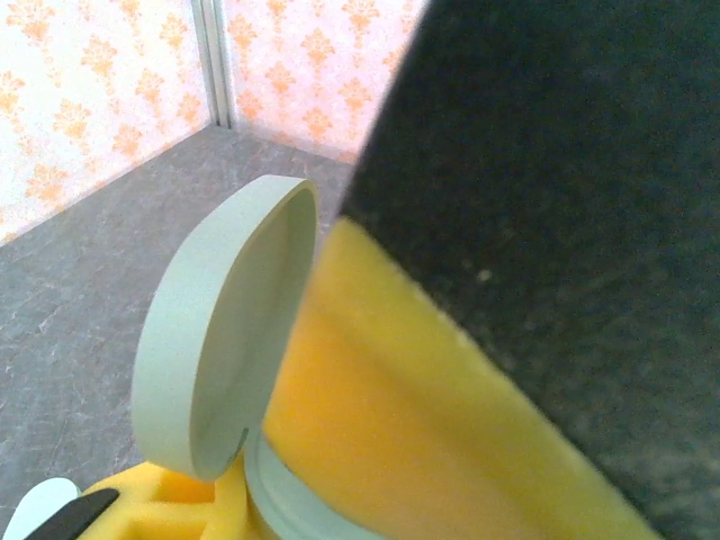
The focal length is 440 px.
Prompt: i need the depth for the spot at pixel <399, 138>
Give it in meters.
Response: The camera is 0.031 meters from the spot at pixel <399, 138>.

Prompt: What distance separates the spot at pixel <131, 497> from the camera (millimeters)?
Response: The camera is 61 millimeters from the spot at pixel <131, 497>.

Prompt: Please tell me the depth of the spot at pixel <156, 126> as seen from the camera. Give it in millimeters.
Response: Estimated at 731 millimeters.

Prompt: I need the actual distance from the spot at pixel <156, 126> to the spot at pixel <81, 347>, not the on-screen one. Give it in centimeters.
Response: Estimated: 43.0 centimeters.

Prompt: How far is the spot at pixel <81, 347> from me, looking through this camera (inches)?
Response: Somewhere near 17.6 inches.

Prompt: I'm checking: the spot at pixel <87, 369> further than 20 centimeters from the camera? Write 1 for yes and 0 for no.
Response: 1

